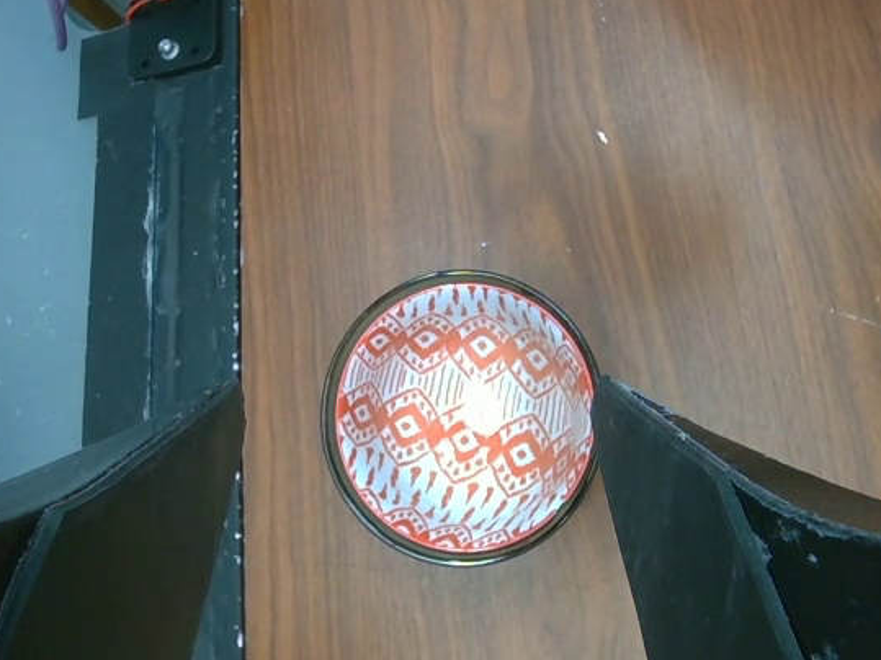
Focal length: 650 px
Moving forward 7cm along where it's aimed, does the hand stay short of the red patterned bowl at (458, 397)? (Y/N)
Y
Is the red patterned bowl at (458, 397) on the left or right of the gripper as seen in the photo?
With the gripper as reference, the red patterned bowl at (458, 397) sits to the right.
